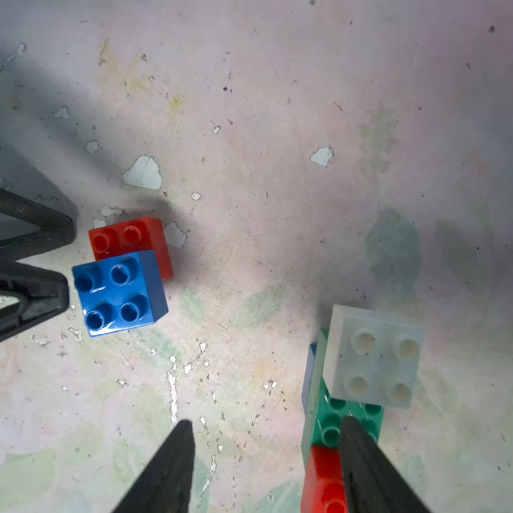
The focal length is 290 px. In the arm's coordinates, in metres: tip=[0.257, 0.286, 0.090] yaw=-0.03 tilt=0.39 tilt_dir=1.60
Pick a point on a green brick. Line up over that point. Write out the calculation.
Green brick: at (325, 412)
Spot straight below the gripper: (264, 345)
Offset right in the picture ≈ 0.028 m
Offset up in the picture ≈ -0.015 m
Picture right, in the arm's axes = (cos(yaw), sin(yaw)) = (cos(-0.03), sin(-0.03)) = (1.000, -0.030)
Picture up, in the arm's axes = (-sin(yaw), cos(yaw)) = (0.030, 1.000)
Move = offset right * picture right + offset up * picture up = 0.028 * (1.000, -0.030) + (-0.015) * (0.030, 1.000) = (0.028, -0.016) m
Goal = tip + move = (0.257, 0.286) + (0.028, -0.016) = (0.285, 0.270) m
Distance to move = sqrt(0.028^2 + (-0.016)^2) = 0.032 m
Lined up before moving (within 0.02 m)? 0.032 >= 0.02, so no
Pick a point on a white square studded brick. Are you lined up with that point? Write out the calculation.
White square studded brick: at (374, 343)
Spot straight below the gripper: (264, 345)
Offset right in the picture ≈ 0.041 m
Offset up in the picture ≈ 0.023 m
Picture right, in the arm's axes = (cos(yaw), sin(yaw)) = (cos(-0.03), sin(-0.03)) = (1.000, -0.030)
Picture up, in the arm's axes = (-sin(yaw), cos(yaw)) = (0.030, 1.000)
Move = offset right * picture right + offset up * picture up = 0.041 * (1.000, -0.030) + 0.023 * (0.030, 1.000) = (0.042, 0.022) m
Goal = tip + move = (0.257, 0.286) + (0.042, 0.022) = (0.299, 0.308) m
Distance to move = sqrt(0.042^2 + 0.022^2) = 0.047 m
Lined up (within 0.02 m)? 0.047 >= 0.02, so no
